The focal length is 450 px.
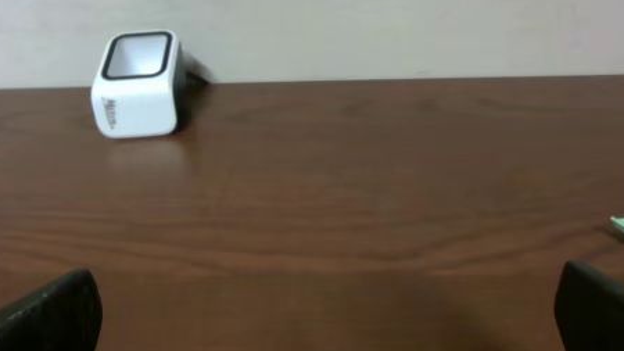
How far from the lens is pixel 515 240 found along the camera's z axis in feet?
1.106

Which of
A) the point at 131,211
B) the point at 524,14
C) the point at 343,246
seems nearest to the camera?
the point at 343,246

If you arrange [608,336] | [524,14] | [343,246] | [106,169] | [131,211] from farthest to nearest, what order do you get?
[524,14] > [106,169] > [131,211] > [343,246] > [608,336]

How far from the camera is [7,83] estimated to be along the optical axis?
2.068 ft

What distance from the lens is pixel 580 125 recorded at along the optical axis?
1.517ft

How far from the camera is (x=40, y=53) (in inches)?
23.56

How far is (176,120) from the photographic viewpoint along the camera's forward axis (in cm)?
48.8

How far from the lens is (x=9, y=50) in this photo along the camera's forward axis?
60.0 cm

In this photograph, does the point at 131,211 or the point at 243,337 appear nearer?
the point at 243,337

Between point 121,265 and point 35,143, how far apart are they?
0.859ft

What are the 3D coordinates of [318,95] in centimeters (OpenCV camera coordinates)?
(0.8, -10.3, 56.6)

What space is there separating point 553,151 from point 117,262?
1.309 ft

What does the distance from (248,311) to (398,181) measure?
17.9cm

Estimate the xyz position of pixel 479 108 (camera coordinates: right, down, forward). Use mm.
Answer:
(191, -76, 506)

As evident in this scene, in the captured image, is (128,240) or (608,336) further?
(128,240)

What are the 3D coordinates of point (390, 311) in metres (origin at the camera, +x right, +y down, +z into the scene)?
(0.051, 0.087, 0.295)

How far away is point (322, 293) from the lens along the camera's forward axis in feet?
1.021

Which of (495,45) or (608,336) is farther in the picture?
(495,45)

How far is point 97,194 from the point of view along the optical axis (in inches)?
16.72

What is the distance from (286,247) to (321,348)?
91 millimetres

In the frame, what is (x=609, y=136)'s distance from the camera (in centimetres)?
44.1

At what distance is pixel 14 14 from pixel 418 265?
587 mm

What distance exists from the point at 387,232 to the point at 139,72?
325 millimetres
